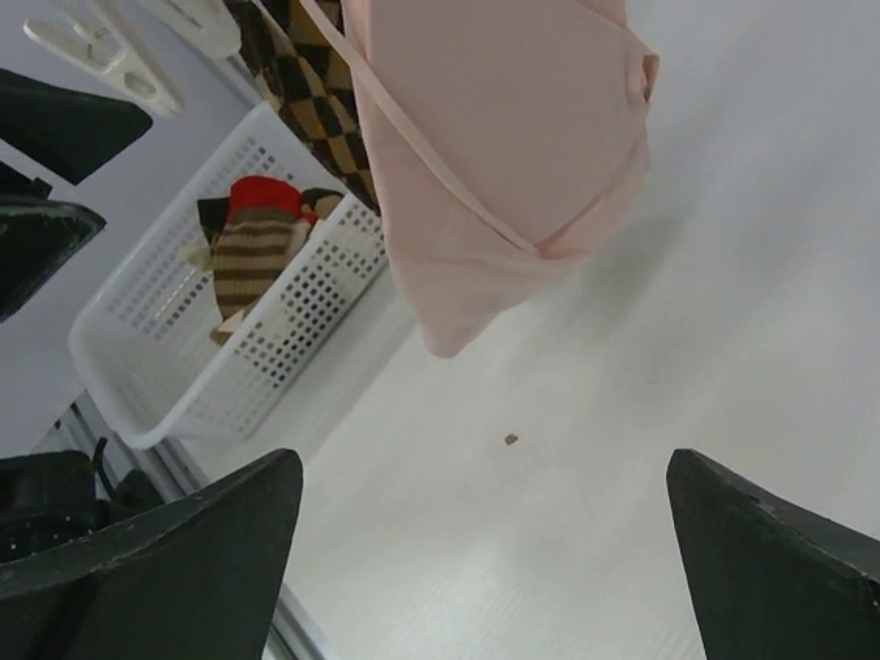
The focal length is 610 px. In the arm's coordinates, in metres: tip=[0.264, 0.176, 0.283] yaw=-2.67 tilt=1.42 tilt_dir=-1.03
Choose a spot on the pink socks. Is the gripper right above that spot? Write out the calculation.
Pink socks: pixel (500, 156)
Going straight down, the gripper lands at: (679, 626)
Offset right in the picture ≈ -0.012 m
Offset up in the picture ≈ 0.157 m
Picture right, in the arm's axes = (cos(yaw), sin(yaw)) = (cos(-2.67), sin(-2.67)) = (-0.891, -0.454)
Picture up, in the arm's axes = (-sin(yaw), cos(yaw)) = (0.454, -0.891)
Move = offset right × picture right + offset up × picture up = -0.012 × (-0.891, -0.454) + 0.157 × (0.454, -0.891) = (0.082, -0.134) m
Goal = tip + move = (0.264, 0.176) + (0.082, -0.134) = (0.346, 0.042) m
Length of the move = √(0.082² + (-0.134)²) = 0.157 m
Lined up (within 0.02 m)? 0.157 ≥ 0.02, so no
